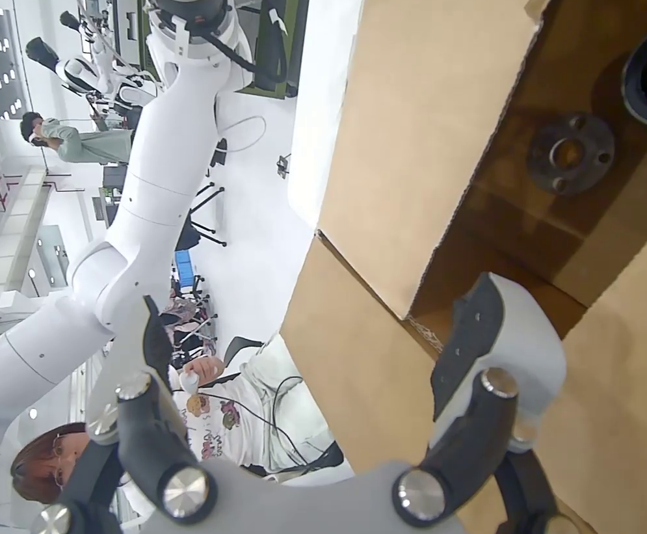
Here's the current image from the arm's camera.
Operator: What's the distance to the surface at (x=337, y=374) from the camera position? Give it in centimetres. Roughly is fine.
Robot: Approximately 24 cm.
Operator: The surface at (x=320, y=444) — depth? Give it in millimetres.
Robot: Its depth is about 871 mm.
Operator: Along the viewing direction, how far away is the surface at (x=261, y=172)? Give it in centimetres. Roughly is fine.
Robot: Looks like 228 cm.
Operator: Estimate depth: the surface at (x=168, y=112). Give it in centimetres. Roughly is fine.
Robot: Approximately 32 cm.
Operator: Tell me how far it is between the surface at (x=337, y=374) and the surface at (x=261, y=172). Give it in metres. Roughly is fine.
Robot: About 2.24 m apart.
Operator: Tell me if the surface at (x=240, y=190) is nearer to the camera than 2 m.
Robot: no
